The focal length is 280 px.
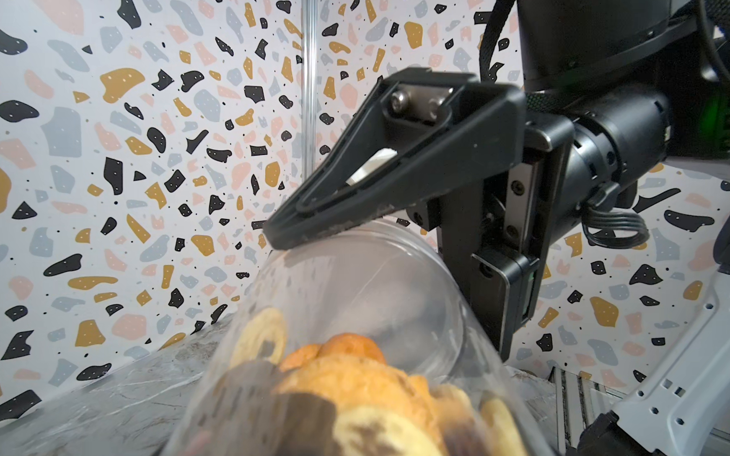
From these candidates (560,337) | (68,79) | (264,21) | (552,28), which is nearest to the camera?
(552,28)

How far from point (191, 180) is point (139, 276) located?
0.208 m

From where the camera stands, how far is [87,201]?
0.468 meters

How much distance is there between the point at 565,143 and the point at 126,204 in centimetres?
65.7

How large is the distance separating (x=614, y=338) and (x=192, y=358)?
858 mm

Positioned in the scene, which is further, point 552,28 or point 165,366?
point 165,366

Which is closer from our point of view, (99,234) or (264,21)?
(99,234)

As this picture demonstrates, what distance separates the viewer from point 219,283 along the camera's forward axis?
2.288ft

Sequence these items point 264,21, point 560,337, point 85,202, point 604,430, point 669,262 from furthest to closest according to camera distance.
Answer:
1. point 264,21
2. point 560,337
3. point 669,262
4. point 85,202
5. point 604,430

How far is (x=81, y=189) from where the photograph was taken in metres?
0.459

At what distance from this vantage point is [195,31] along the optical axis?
0.564 meters

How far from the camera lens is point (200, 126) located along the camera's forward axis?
23.69 inches

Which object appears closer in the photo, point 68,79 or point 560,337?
point 68,79

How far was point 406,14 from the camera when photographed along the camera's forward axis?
26.76 inches

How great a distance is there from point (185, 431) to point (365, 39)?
32.64 inches

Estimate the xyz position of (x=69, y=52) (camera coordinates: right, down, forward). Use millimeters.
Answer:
(-443, -245, 429)

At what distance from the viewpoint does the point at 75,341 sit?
18.66 inches

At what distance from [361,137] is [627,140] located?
121 millimetres

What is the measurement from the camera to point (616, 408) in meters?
0.318

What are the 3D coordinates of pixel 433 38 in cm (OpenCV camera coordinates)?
(15.2, -39.3, 65.9)

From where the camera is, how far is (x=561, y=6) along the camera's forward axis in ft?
0.427

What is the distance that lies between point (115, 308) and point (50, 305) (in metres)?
0.091

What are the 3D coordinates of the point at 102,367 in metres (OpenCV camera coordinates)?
(-0.506, 0.253, 0.513)
